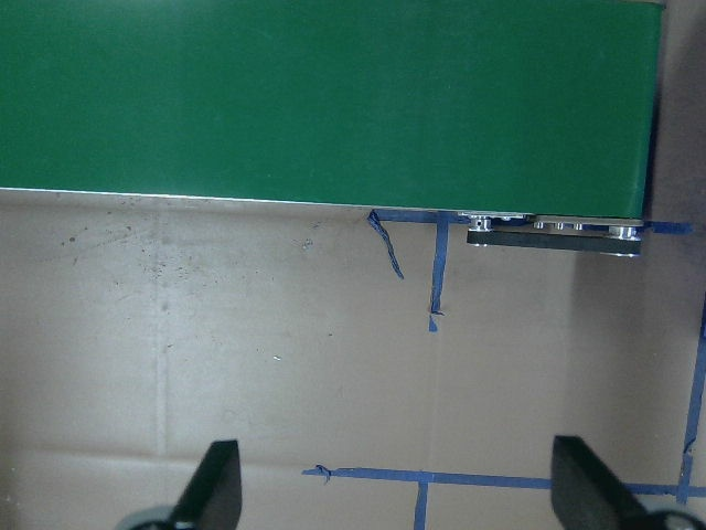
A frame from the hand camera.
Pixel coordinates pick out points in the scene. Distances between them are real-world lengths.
The distance separating point [445, 422] and point [305, 500] is roughly 15.2 cm.
Point [71, 77] is at a depth of 37.5 cm.
The z-distance from the camera to point [524, 415] is 46.7 cm.
Point [688, 204] appears at a camera distance of 43.9 cm.
The straight-line distance between point [232, 139] and point [524, 415] is 34.7 cm.
The offset in depth of point [305, 500] relative to point [232, 139] is 10.7 cm.
Measured from the camera, point [445, 422] is 47.0 cm away.
